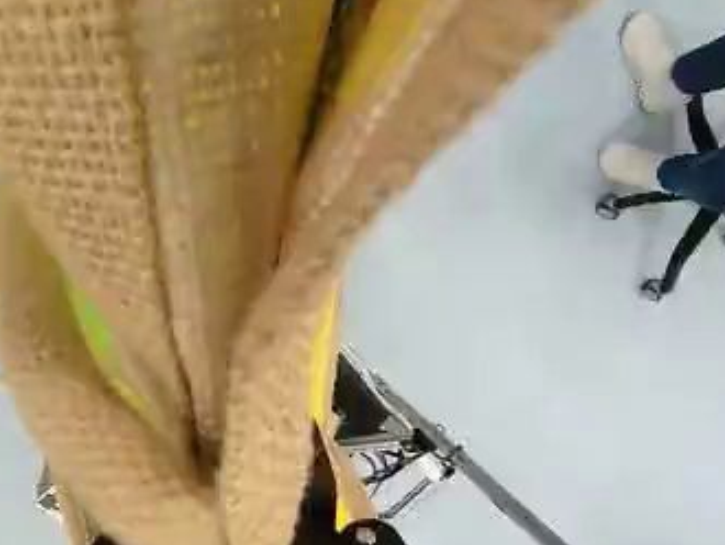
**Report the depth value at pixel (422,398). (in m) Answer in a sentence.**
The depth of pixel (422,398) is 1.62 m.

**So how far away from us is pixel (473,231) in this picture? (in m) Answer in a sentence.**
In camera coordinates, pixel (473,231) has a depth of 1.59 m.

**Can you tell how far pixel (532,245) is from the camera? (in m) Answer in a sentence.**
The distance between the camera and pixel (532,245) comes out to 1.69 m.

